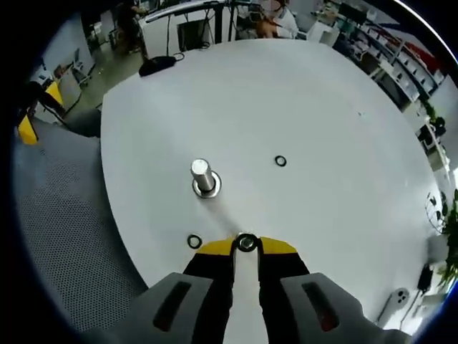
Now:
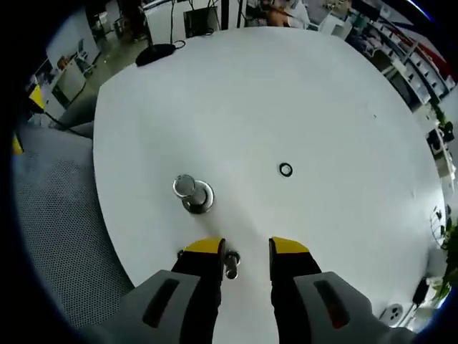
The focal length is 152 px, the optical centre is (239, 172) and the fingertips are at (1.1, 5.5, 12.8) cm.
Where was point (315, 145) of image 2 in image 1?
[305, 140]
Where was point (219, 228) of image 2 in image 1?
[225, 211]
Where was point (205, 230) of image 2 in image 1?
[213, 215]
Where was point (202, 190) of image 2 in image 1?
[211, 175]
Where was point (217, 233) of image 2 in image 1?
[224, 216]
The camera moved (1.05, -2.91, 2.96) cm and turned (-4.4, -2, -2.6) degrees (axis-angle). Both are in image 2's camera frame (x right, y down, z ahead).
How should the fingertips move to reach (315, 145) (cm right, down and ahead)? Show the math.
Match in image 1: (305, 140)
Lens distortion: small
Corrected for the turn = (305, 140) rotated by (4.4, 2, 2.6) degrees = (314, 130)
Disparity in y = 130 - 145 = -15 px
Pixels from centre = 130 - 172 = -42 px
Depth = (focal length * move down - pixels from centre * move ahead) / disparity = (152 * (-2.91) - (-42) * 2.96) / (-15) = (-442.32 - (-124.32)) / (-15) = -318 / (-15) = 21.2 cm
Right of the camera ≈ 12.0 cm
Down from the camera ≈ -4.3 cm
Offset = (right, down, depth) - fingertips = (12.0, -4.3, 21.2) - (1.1, 5.5, 12.8) = (10.9, -9.8, 8.4) cm
Would closing now pinch that exact spot? no
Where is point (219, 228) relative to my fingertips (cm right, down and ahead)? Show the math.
Match in image 1: (225, 211)
Lens distortion: small
Corrected for the turn = (225, 211) rotated by (4.4, 2, 2.6) degrees = (229, 198)
Disparity in y = 198 - 228 = -30 px
Pixels from centre = 198 - 172 = 26 px
Depth = (focal length * move down - pixels from centre * move ahead) / disparity = (152 * (-2.91) - 26 * 2.96) / (-30) = (-442.32 - 76.96) / (-30) = -519.28 / (-30) = 17.3 cm
Right of the camera ≈ -2.4 cm
Down from the camera ≈ 6.7 cm
Offset = (right, down, depth) - fingertips = (-2.4, 6.7, 17.3) - (1.1, 5.5, 12.8) = (-3.5, 1.2, 4.5) cm
Would closing now pinch that exact spot? no
